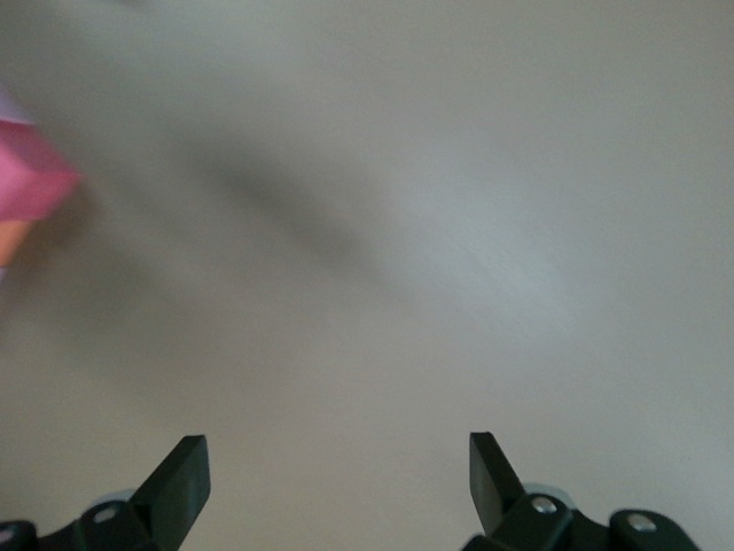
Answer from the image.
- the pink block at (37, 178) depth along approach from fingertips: 22.0cm
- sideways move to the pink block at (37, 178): 26.4cm left
